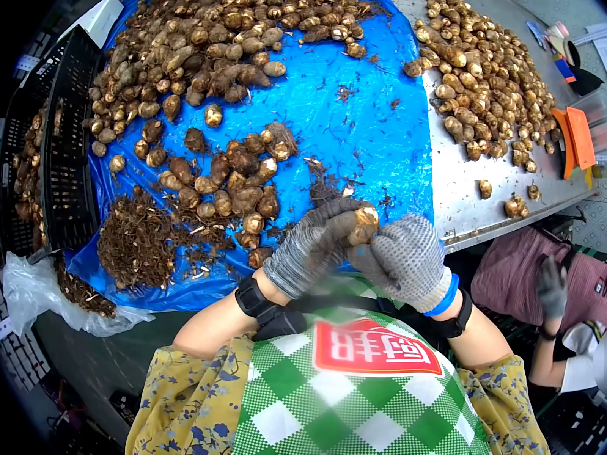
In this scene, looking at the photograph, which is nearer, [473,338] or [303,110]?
[473,338]

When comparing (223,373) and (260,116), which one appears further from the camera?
(260,116)

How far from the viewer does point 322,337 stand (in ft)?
0.680

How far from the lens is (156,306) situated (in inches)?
16.77

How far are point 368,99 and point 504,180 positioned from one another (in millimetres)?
430

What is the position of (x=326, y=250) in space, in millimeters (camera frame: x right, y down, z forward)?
(27, 27, 272)

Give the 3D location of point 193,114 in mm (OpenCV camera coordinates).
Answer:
(-242, -241, 418)

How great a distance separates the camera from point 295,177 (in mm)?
446

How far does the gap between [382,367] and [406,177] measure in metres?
0.383

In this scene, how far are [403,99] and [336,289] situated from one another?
1.382 ft

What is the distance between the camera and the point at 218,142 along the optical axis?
0.429 meters

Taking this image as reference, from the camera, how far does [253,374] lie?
171 millimetres

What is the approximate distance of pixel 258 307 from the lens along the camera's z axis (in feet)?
0.839

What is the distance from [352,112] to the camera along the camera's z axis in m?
0.424

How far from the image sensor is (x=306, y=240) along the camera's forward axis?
0.242 m

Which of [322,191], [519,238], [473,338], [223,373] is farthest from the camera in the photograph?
[519,238]

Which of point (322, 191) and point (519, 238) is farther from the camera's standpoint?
point (519, 238)

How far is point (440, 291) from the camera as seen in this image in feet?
0.709

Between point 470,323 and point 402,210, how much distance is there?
280 mm

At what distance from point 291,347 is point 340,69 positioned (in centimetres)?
50.8

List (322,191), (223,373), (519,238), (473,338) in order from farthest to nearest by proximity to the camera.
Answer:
(519,238)
(322,191)
(473,338)
(223,373)

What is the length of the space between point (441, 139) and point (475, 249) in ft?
3.573

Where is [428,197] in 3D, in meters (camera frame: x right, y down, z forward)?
(0.268, -0.066, 0.445)
